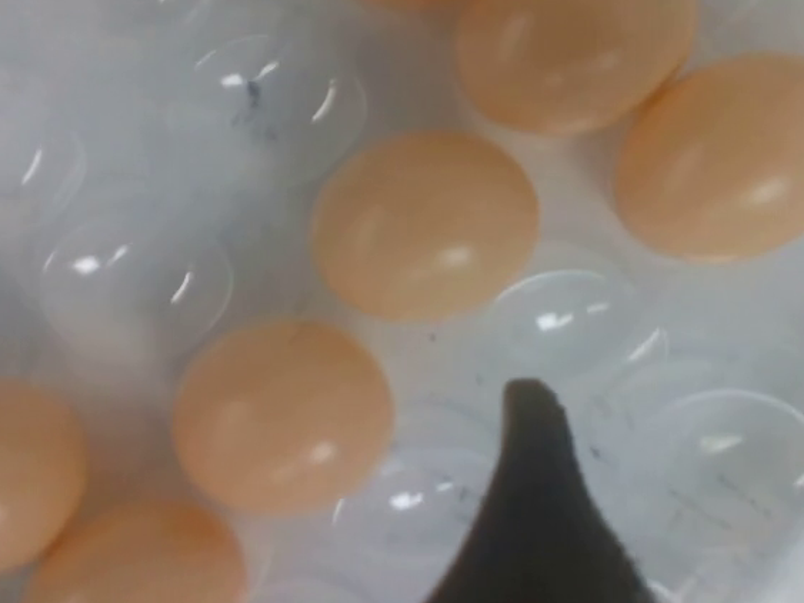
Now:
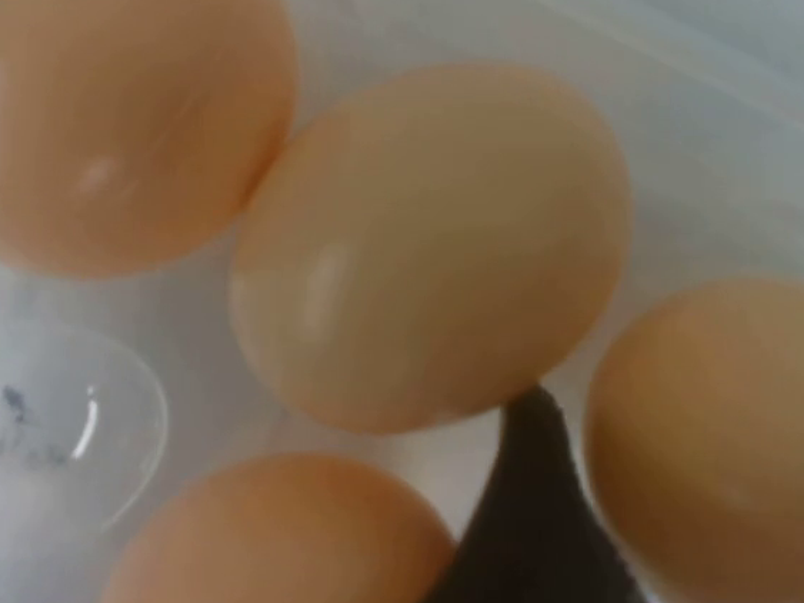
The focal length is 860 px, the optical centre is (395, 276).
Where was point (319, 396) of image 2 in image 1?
[483, 73]
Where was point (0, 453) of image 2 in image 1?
[236, 124]
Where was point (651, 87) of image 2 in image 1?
out of view
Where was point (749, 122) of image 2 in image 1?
[747, 0]
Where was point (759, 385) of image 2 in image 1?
[731, 95]
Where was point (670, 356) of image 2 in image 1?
[685, 85]
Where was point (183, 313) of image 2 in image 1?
[376, 55]
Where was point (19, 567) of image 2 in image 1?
[229, 202]
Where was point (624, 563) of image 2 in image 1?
on the gripper
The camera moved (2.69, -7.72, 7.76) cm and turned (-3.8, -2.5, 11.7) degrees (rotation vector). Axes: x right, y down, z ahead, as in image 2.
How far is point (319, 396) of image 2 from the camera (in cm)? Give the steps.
Match in image 1: (483, 73)
Lens distortion: small
Without the rotation = (483, 73) rotated by (3.8, 2.5, -11.7) degrees = (473, -7)
Disparity in y = -7 - 396 = -403 px
Pixels from centre = -7 - 276 = -283 px
Depth = (focal length × move down - pixels from centre × move ahead) / disparity = (860 × (-7.72) - (-283) × 7.76) / (-403) = (-6639.2 - (-2196.08)) / (-403) = -4443.12 / (-403) = 11.0 cm
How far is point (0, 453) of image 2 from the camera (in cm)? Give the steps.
Match in image 1: (236, 124)
Lens distortion: small
Without the rotation = (236, 124) rotated by (3.8, 2.5, -11.7) degrees = (239, 98)
Disparity in y = 98 - 453 = -355 px
Pixels from centre = 98 - 276 = -178 px
Depth = (focal length × move down - pixels from centre × move ahead) / disparity = (860 × (-7.72) - (-178) × 7.76) / (-355) = (-6639.2 - (-1381.28)) / (-355) = -5257.92 / (-355) = 14.8 cm
